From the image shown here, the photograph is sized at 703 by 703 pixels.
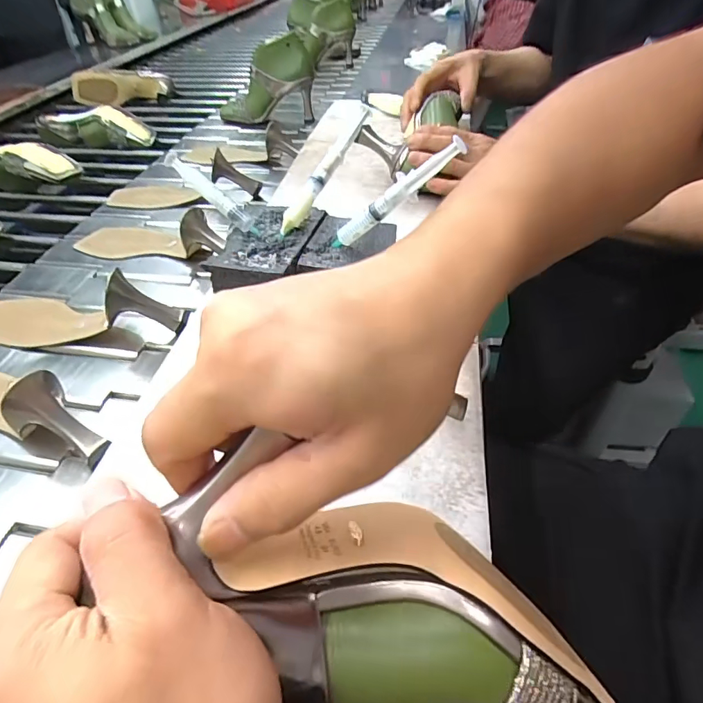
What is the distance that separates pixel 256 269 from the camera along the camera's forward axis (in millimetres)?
410

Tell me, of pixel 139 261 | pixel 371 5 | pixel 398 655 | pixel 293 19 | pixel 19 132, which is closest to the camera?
pixel 398 655

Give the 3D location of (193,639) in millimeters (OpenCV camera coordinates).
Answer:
(-46, 83, 135)

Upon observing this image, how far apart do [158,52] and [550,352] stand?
1.51 meters

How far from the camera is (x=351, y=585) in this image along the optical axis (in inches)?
7.27

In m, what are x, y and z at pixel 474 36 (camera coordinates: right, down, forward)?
(0.556, -1.424, 2.109)

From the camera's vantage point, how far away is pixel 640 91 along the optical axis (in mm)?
235

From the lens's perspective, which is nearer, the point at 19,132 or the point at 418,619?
the point at 418,619

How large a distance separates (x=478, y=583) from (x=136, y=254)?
0.57 m

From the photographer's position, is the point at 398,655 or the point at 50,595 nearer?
the point at 50,595

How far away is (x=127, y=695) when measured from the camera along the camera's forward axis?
12.1 centimetres

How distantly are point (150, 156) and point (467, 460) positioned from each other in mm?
841

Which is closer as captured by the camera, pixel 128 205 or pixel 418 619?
pixel 418 619

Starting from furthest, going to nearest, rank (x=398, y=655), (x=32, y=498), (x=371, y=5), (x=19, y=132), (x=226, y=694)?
1. (x=371, y=5)
2. (x=19, y=132)
3. (x=32, y=498)
4. (x=398, y=655)
5. (x=226, y=694)

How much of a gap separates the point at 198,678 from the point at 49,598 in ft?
0.19

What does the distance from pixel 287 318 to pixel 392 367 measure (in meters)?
0.04

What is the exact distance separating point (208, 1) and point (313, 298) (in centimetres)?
258.9

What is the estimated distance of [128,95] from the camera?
1.08 meters

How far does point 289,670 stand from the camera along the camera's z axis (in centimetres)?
17.5

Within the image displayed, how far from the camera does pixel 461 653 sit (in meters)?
0.18

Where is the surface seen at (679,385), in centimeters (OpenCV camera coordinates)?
(63.0, 6.6, 89.6)

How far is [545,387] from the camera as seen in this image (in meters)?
0.82

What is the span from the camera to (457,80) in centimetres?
65.5
